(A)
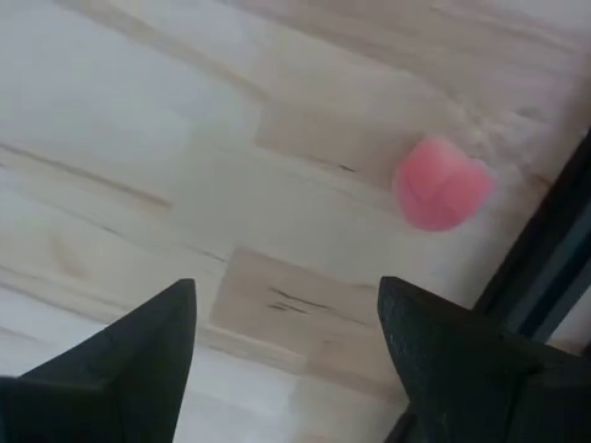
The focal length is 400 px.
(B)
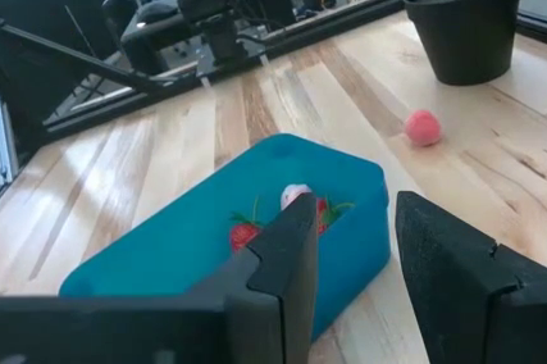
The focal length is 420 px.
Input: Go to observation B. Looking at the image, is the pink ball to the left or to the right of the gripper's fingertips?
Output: right
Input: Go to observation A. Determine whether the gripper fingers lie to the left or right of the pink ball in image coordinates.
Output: left
